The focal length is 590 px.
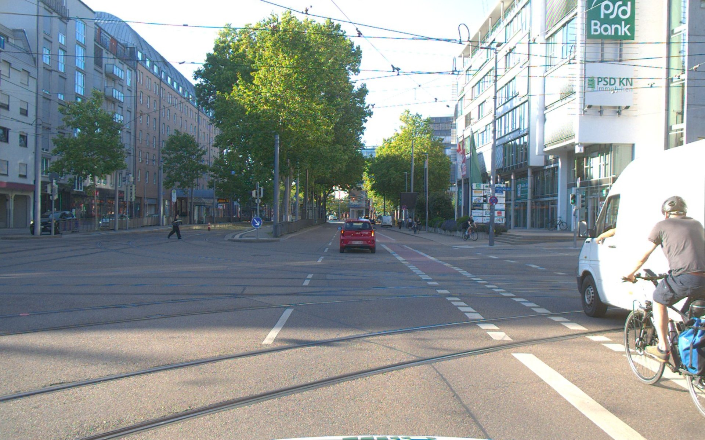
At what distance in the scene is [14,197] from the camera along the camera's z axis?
53.5m

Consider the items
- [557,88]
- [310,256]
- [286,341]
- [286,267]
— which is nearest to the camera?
[286,341]

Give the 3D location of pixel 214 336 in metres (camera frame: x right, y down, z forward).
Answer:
(-1.85, 1.48, 7.67)

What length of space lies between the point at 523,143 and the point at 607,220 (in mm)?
52338

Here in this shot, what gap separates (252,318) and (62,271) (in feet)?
30.4

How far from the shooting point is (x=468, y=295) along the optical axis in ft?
40.5

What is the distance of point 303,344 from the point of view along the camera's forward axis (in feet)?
24.0

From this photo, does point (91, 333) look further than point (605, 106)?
No

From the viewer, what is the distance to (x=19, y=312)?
9.35 meters

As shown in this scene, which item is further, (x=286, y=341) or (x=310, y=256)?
(x=310, y=256)

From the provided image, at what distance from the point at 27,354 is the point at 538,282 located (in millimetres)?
12112

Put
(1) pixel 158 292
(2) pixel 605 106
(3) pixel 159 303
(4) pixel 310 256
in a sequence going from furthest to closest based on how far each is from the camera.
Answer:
1. (2) pixel 605 106
2. (4) pixel 310 256
3. (1) pixel 158 292
4. (3) pixel 159 303

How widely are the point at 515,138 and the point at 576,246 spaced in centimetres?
2811

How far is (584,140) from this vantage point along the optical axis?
1724 inches

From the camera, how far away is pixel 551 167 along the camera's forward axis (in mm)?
56068

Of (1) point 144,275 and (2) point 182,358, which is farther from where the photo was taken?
(1) point 144,275

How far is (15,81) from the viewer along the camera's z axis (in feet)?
176

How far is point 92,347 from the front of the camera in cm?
685

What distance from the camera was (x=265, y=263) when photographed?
1964cm

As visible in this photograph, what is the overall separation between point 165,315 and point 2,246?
21406 mm

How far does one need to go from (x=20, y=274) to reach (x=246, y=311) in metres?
8.71

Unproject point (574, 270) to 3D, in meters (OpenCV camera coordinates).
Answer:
(7.10, 1.68, 19.43)

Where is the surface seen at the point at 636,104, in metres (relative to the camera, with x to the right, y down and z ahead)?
(20.64, -7.93, 43.99)
